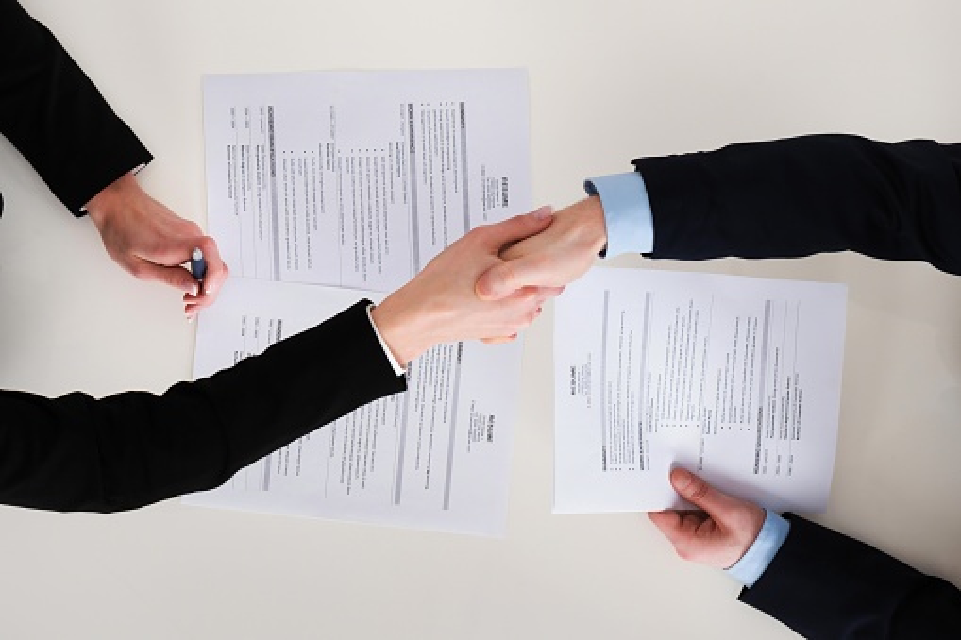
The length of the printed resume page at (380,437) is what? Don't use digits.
Thirty-two centimetres
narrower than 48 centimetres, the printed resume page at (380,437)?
Yes
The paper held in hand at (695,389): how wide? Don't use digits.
Twenty-two centimetres
